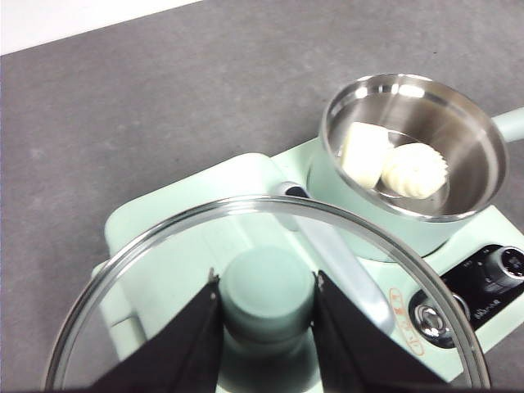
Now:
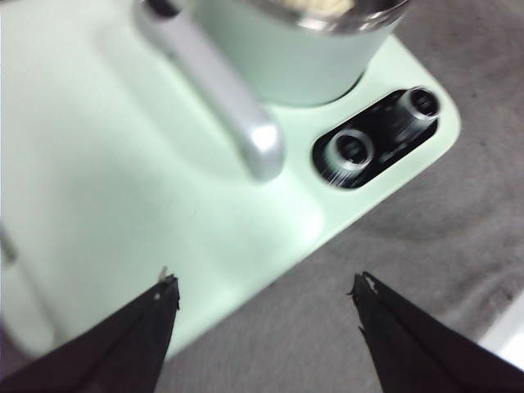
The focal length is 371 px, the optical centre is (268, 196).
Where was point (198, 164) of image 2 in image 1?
hidden
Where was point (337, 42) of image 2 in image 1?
[432, 224]
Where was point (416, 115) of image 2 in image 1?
[507, 273]
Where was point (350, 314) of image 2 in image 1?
out of view
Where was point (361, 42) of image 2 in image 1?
[452, 225]
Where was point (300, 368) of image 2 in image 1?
out of view
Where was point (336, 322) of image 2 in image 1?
out of view
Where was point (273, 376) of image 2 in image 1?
out of view
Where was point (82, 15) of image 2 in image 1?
[227, 194]
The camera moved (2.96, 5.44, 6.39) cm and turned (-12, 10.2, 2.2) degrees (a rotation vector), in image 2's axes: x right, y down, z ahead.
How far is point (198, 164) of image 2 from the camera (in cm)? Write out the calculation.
In image 1: hidden, so can't triangulate
Estimated depth ≈ 23.0 cm
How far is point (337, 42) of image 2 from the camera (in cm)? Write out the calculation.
In image 1: (432, 224)
Lens distortion: small
Without the rotation = (432, 224) rotated by (12, -10.2, -2.2) degrees = (358, 142)
Shift in y = 142 - 42 = 100 px
Pixels from centre = 142 - 196 = -54 px
Depth = (focal length * move down - pixels from centre * move ahead) / shift = (371 * 5.44 - (-54) * 6.39) / 100 = (2018.24 - (-345.06)) / 100 = 2363.3 / 100 = 23.6 cm
